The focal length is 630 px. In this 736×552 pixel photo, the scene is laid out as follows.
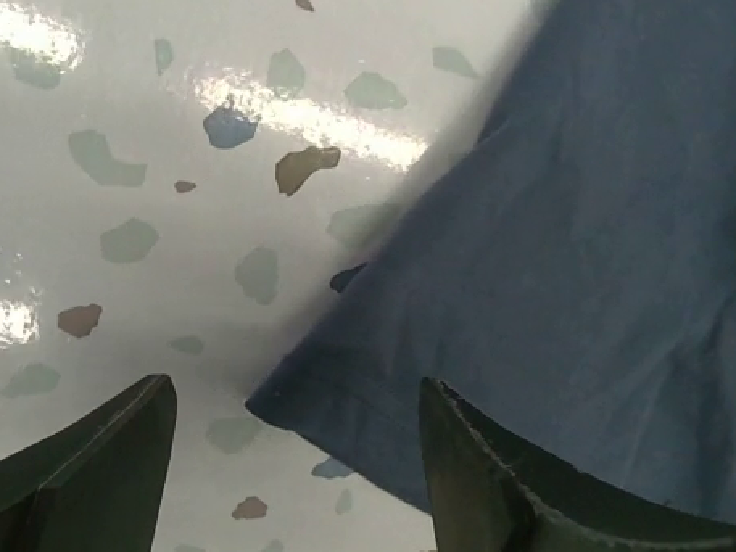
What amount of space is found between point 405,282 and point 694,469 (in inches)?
5.57

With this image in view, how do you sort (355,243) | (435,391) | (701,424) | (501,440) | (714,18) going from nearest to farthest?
(501,440) → (435,391) → (355,243) → (714,18) → (701,424)

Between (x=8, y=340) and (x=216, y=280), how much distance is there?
0.176 ft

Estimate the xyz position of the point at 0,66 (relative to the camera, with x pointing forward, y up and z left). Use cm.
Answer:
(13.9, 4.8, 8.5)

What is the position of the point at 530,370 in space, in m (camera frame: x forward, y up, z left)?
(0.204, -0.031, -0.052)

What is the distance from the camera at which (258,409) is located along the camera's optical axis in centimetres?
17.5

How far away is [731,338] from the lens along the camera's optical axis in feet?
0.76

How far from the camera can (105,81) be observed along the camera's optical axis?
0.15m

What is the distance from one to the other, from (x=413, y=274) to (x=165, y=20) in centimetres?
9.4

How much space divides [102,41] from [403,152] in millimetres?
82

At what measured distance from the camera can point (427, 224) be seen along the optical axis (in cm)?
18.2

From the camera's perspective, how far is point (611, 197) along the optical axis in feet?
0.66

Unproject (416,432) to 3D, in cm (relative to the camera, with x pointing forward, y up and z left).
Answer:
(19.5, -4.8, -1.5)

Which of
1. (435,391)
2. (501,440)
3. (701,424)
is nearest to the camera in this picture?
(501,440)

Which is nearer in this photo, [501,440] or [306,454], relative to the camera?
[501,440]

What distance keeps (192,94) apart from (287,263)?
0.05m

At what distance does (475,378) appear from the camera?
7.80 inches

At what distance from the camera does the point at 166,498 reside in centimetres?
17.2

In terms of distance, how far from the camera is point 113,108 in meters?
0.15

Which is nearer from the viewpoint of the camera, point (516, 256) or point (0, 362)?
point (0, 362)

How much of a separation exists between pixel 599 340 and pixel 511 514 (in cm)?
14.5

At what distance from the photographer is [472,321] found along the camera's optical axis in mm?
193

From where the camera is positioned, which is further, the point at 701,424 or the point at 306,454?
the point at 701,424
